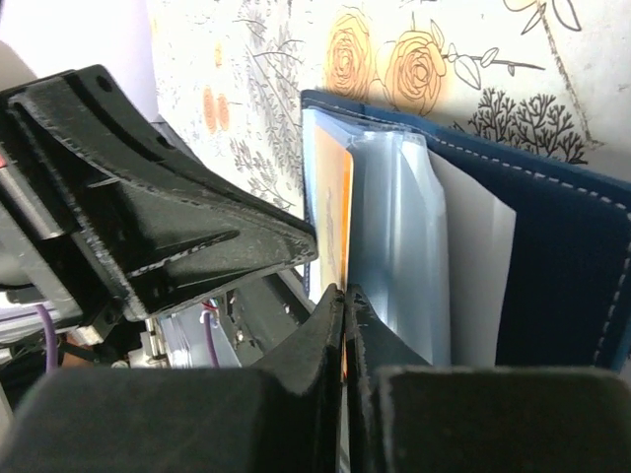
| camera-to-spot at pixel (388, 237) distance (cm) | 13 |
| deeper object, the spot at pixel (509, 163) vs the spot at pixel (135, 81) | spot at pixel (135, 81) |
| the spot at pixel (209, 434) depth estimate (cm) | 3 |
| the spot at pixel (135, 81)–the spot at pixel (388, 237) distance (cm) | 62 |
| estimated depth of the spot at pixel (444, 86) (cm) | 12 |
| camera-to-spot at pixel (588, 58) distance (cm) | 8 |
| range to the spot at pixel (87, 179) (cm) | 17 |
